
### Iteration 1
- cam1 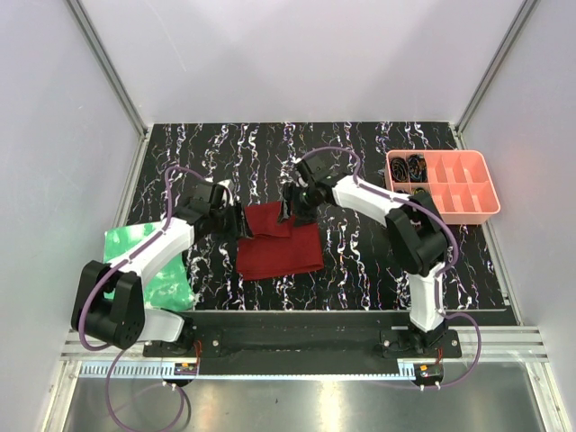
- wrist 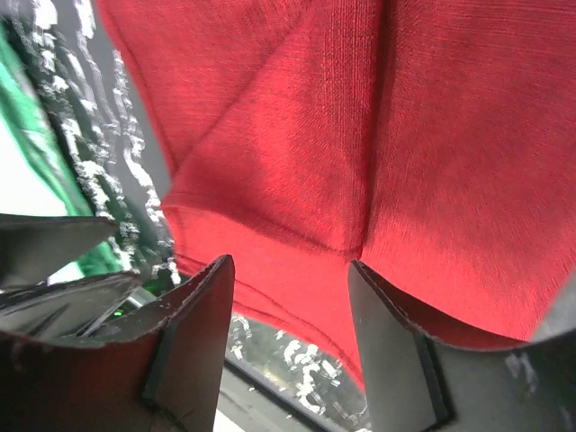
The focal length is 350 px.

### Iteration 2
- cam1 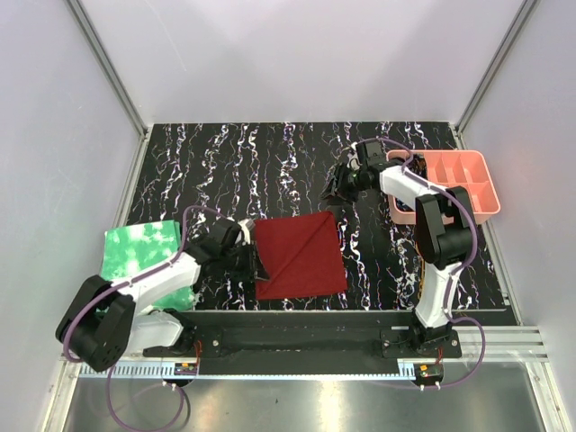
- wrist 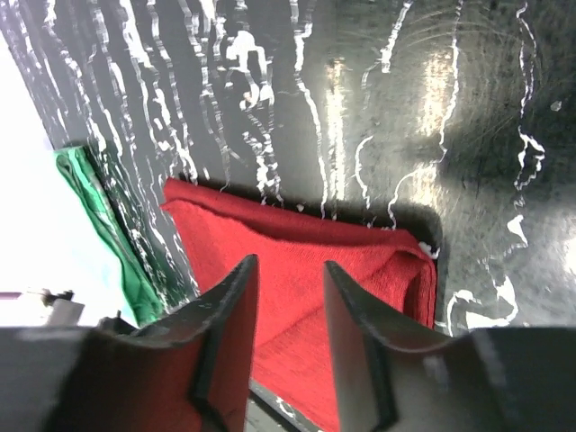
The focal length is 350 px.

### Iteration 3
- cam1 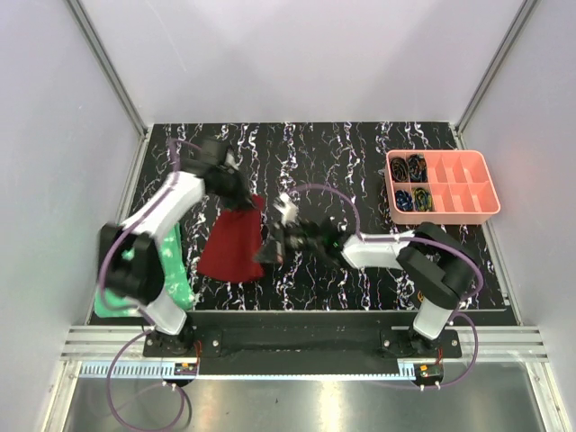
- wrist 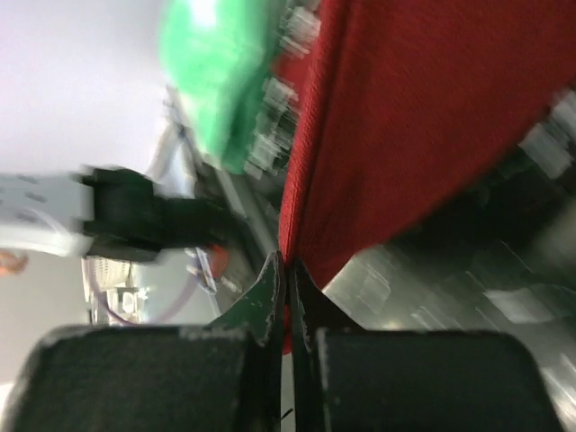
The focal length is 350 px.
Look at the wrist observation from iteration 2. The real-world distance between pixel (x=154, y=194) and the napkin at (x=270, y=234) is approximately 8.0 inches.
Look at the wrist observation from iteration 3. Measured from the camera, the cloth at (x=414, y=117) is 5.5 inches away.
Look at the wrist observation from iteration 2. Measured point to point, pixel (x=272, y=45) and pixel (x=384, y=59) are 2.6 inches apart.
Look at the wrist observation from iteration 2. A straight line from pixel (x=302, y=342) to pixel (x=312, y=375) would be 1.4 inches long.
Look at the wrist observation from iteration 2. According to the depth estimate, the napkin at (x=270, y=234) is 9.5 inches from the camera.
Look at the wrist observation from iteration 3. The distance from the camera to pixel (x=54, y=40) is 19.0 inches.
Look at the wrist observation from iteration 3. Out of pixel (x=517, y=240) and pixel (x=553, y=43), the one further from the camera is pixel (x=517, y=240).
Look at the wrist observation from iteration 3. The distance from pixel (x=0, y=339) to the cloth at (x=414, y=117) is 71.0 inches.
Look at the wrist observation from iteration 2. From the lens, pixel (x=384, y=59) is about 5.9 inches away.
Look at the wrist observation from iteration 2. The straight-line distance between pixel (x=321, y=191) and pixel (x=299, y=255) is 1.8 inches.
